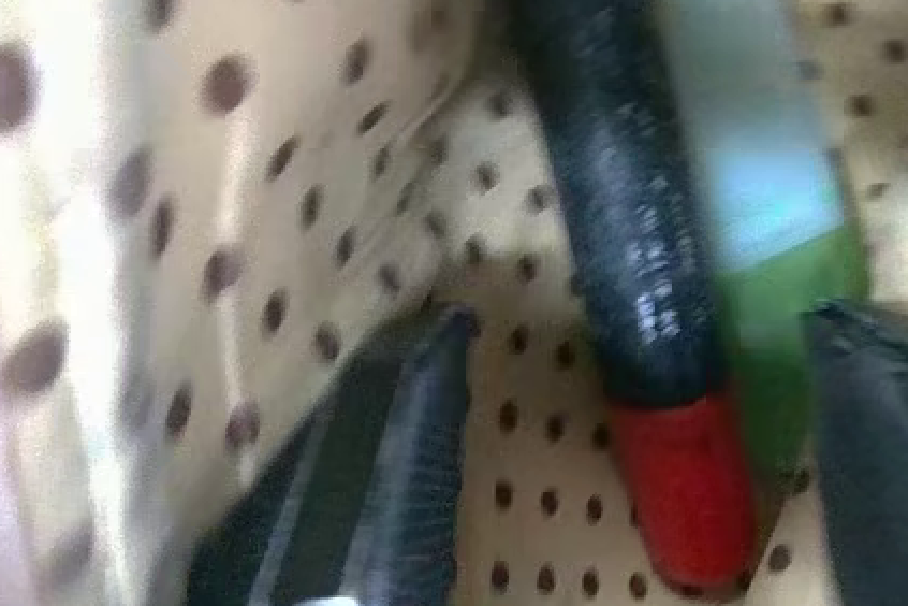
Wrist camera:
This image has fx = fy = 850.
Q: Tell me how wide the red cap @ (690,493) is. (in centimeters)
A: It measures about 1.5 cm.
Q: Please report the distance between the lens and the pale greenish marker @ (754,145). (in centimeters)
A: The camera is 11.3 cm from the pale greenish marker @ (754,145).
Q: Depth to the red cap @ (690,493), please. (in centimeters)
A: I'd say 11.0 cm.
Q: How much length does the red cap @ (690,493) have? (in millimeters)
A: Somewhere around 25 mm.
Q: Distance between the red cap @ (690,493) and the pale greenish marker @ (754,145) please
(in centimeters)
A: ~4.7 cm
